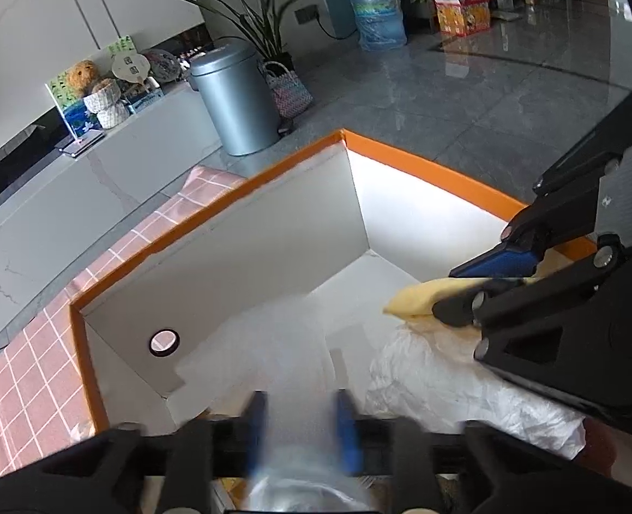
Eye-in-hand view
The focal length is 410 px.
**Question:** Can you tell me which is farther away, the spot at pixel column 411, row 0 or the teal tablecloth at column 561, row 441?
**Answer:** I can't tell, because I don't see any teal tablecloth.

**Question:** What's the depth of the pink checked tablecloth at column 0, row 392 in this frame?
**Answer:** Looks like 1 ft.

